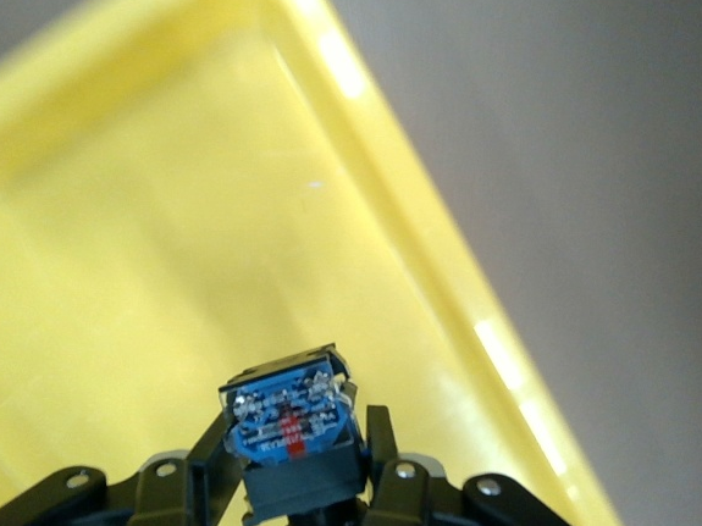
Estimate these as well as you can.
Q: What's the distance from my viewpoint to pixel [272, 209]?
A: ~204mm
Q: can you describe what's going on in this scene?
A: a black gripper is holding a small blue and black part with a clear, shiny face. behind it is a yellow plastic tray, sitting on a plain grey surface.
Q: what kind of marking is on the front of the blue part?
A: a red stripe or patch
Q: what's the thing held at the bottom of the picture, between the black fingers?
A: a small blue and black electronic part
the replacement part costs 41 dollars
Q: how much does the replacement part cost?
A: it costs 41 dollars.
